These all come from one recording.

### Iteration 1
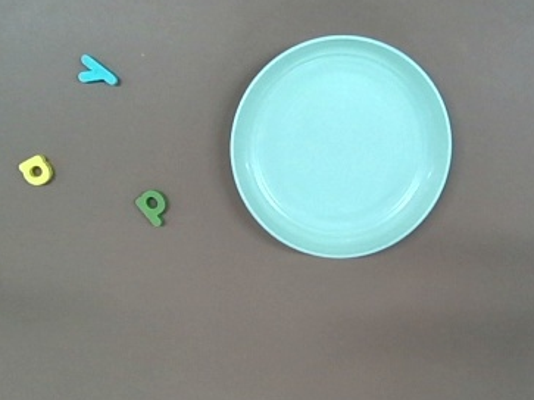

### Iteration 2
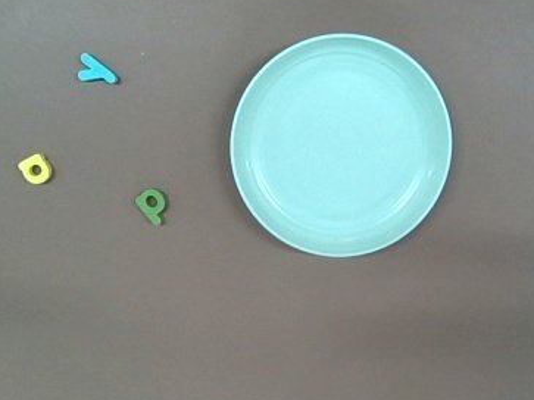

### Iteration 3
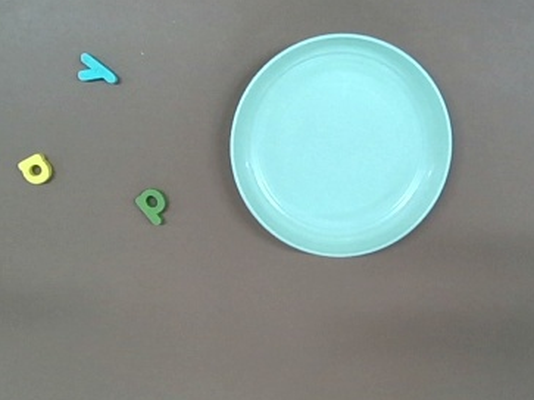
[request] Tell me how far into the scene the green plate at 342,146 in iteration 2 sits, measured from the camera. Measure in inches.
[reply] ~20.8 in.
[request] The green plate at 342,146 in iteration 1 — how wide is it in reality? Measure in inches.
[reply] ~7.9 in.
